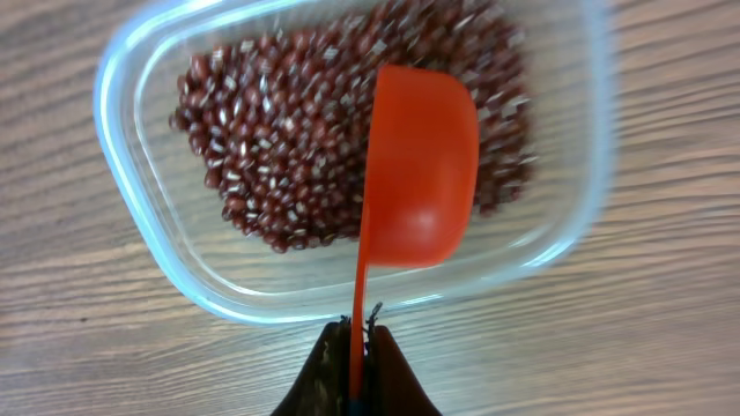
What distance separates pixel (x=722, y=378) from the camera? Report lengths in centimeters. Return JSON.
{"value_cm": 24.5}

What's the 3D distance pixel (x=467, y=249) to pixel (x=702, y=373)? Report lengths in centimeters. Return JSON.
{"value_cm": 18.6}

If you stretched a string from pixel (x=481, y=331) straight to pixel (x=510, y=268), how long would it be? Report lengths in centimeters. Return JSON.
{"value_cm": 4.6}

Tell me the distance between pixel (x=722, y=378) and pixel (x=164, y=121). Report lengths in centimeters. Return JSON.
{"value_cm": 37.3}

